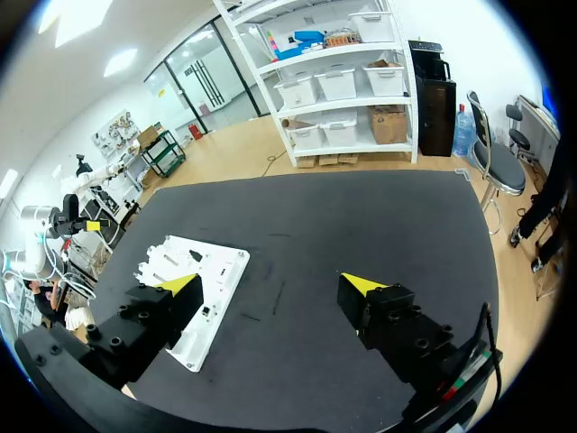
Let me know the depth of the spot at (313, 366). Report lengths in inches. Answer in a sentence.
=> The spot at (313, 366) lies at roughly 7.5 in from the camera.
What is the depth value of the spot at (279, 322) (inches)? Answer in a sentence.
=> The range from the camera to the spot at (279, 322) is 9.9 in.
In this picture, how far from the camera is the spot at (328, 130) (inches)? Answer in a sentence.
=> Relative to the camera, the spot at (328, 130) sits at a depth of 51.7 in.
